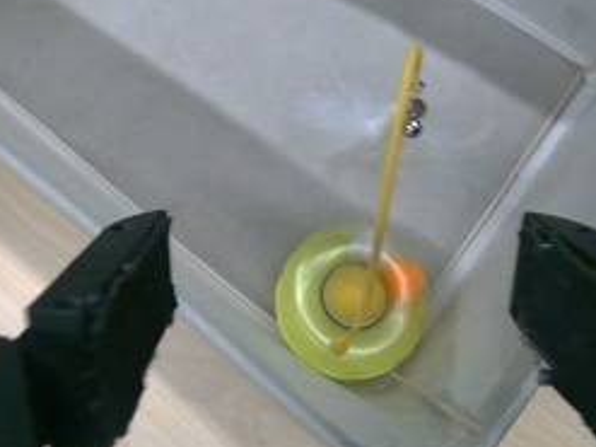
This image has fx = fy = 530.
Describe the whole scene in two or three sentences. A grey, straight-sided container sits on a pale wood-look surface, seen from above between two dark gripper fingers. Inside it are a round yellow-green object with a yellow centre, a small orange item, a thin yellow stick and a few small shiny silver pieces.
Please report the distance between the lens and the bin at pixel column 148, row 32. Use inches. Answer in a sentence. The camera sees the bin at pixel column 148, row 32 at a depth of 15.4 inches.
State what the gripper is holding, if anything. Nothing; it appears empty.
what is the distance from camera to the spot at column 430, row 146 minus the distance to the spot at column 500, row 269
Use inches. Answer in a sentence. Relative to the spot at column 500, row 269, the spot at column 430, row 146 is further back by 3.2 inches.
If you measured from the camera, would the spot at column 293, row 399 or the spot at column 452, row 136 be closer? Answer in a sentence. In the comparison between the spot at column 293, row 399 and the spot at column 452, row 136, the closer to the camera is the spot at column 293, row 399.
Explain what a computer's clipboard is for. It temporarily holds copied or cut content so that it can be pasted elsewhere.
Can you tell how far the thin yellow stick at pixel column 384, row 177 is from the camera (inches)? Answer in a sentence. The thin yellow stick at pixel column 384, row 177 lies at roughly 14.0 inches from the camera.
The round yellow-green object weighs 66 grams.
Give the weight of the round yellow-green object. 66 grams
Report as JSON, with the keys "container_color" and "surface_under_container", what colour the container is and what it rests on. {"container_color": "grey", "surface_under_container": "pale wood-look surface"}
